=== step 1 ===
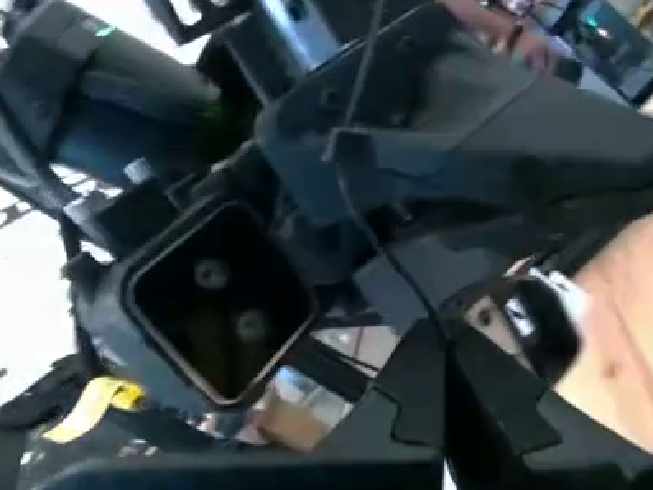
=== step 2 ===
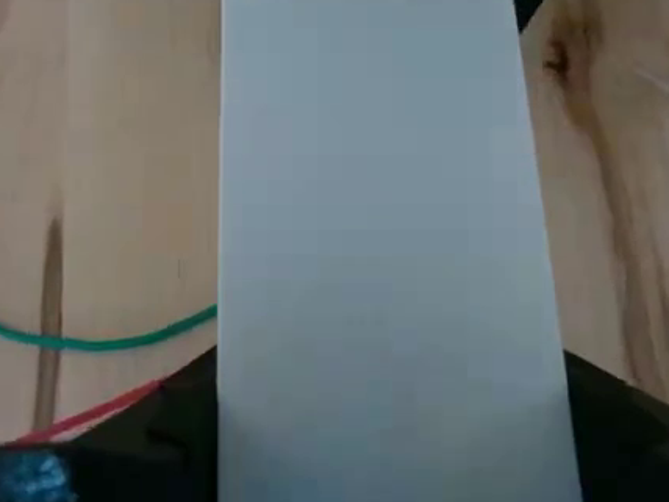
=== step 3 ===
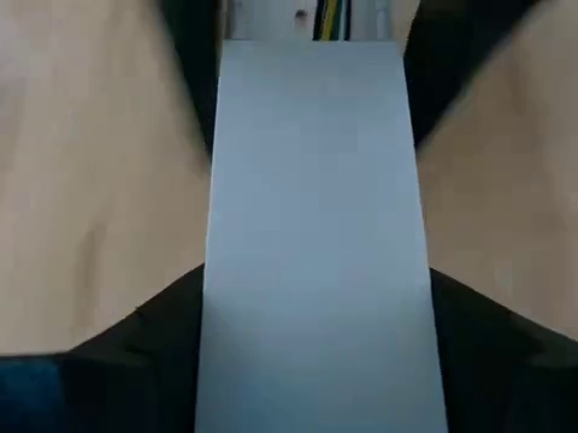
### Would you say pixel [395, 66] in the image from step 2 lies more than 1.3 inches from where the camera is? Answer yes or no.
yes

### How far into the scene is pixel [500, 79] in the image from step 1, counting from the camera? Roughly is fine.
4 inches

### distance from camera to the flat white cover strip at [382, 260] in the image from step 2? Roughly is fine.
3 inches

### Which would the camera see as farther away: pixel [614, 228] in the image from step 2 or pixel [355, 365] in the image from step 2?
pixel [614, 228] in the image from step 2

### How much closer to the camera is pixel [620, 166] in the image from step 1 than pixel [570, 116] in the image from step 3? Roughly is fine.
3 inches

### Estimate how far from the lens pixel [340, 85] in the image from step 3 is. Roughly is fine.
4 inches

